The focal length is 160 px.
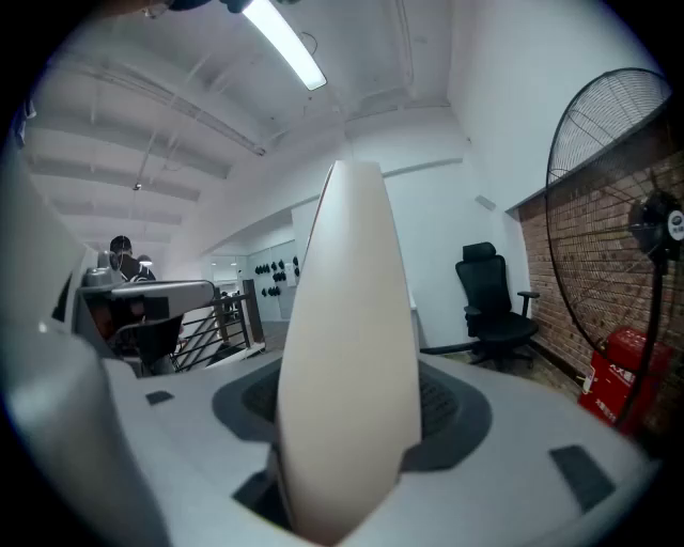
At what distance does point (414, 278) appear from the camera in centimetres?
165.8

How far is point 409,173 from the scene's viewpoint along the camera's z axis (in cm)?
163.2

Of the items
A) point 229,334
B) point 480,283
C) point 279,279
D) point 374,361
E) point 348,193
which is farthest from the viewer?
point 279,279

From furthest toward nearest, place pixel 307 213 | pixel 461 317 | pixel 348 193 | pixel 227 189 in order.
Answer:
pixel 227 189, pixel 307 213, pixel 461 317, pixel 348 193

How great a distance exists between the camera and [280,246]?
15.796 feet

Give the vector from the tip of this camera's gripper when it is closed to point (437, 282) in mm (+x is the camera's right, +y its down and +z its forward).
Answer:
(976, 63, 1465)

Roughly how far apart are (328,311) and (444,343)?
197.8cm

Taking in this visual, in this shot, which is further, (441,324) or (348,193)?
(441,324)

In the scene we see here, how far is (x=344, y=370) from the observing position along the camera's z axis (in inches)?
2.82

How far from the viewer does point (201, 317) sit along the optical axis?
2.973 m

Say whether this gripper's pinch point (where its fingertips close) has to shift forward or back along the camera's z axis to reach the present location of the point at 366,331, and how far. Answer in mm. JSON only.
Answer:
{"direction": "back", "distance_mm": 24}

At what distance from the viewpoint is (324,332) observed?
0.082m

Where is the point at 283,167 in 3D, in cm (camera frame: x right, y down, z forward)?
(-98.0, -165.4, 220.6)

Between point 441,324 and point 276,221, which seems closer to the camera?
point 441,324

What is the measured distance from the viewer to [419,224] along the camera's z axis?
1.623 m

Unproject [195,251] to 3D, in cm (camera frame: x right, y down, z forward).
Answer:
(-400.0, -53.3, 336.0)

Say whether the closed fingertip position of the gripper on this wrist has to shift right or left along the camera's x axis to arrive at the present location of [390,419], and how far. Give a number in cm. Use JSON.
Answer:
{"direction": "right", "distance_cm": 2.7}

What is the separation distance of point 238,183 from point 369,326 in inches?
148.33

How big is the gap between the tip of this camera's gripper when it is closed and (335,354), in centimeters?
3.3

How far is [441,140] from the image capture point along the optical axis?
1416 mm

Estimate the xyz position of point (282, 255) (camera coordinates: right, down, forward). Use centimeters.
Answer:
(-194.7, -48.8, 478.9)

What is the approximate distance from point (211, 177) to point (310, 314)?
4526 mm

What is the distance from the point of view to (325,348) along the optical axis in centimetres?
7.7

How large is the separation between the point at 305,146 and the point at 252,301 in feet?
8.948

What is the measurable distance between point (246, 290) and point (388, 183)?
2.800 meters

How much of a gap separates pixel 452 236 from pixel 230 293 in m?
6.351

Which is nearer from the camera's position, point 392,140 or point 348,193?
point 348,193
